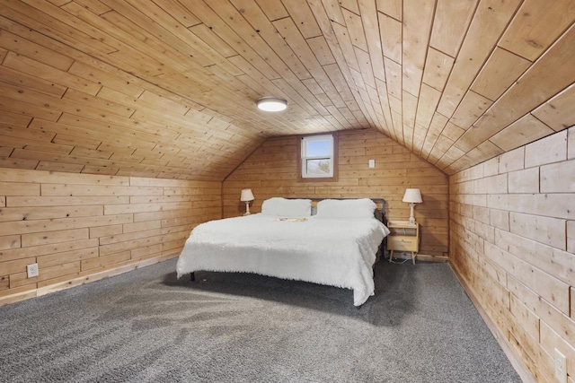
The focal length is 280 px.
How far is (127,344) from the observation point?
1841 millimetres

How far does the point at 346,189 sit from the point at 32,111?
3792 millimetres

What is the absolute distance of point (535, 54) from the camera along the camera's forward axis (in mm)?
754

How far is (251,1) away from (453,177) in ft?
10.7

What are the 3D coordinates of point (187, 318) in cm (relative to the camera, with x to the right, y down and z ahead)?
(-80, 101, 221)

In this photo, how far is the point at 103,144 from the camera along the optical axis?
9.45 ft

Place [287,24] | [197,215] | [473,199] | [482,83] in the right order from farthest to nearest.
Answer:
[197,215], [473,199], [287,24], [482,83]

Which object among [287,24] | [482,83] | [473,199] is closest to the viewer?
[482,83]

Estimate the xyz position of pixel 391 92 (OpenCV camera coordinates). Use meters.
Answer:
(0.72, -0.68, 1.93)

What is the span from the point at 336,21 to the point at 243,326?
2061 mm

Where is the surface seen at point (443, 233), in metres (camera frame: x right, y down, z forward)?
(2.20, 0.60, 3.92)

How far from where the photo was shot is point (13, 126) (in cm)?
219

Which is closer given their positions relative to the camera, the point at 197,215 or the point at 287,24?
the point at 287,24

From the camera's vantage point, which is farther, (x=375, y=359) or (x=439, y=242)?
(x=439, y=242)

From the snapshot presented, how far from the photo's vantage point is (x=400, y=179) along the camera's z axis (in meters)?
4.16

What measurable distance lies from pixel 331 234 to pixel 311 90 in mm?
1373

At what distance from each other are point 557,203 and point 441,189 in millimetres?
2982

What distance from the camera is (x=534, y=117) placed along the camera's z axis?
43.9 inches

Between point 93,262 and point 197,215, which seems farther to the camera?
point 197,215

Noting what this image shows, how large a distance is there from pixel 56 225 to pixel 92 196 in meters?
0.46

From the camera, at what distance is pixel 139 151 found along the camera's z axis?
3.27 metres

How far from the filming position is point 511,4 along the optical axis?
650 mm

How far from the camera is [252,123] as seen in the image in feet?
12.7
